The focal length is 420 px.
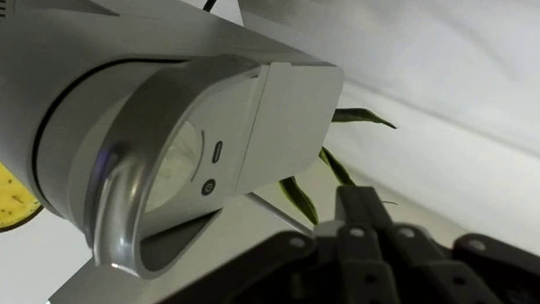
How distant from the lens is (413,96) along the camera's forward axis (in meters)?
0.850

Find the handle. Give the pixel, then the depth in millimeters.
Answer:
(124, 187), 182 millimeters

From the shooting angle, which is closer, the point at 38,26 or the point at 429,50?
the point at 38,26

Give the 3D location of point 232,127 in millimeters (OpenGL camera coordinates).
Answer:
(-25, 16, -286)

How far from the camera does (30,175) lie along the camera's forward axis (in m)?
0.222

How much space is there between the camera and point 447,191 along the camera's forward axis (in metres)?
0.990

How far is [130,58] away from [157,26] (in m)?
0.089

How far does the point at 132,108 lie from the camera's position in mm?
196

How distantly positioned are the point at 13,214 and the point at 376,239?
42.9 cm

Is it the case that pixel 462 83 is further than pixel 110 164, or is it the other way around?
pixel 462 83

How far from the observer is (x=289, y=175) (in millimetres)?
403

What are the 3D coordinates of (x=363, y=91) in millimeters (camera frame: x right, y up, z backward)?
(207, 132, -939)

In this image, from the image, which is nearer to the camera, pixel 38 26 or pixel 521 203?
pixel 38 26

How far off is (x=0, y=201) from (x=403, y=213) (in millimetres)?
936

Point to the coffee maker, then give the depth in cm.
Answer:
[87,43], 24.1 cm

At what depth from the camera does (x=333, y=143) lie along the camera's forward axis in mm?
1193

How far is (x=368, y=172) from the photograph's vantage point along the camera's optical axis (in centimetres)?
117.3

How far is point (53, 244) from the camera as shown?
611 mm

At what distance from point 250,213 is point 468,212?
0.554m
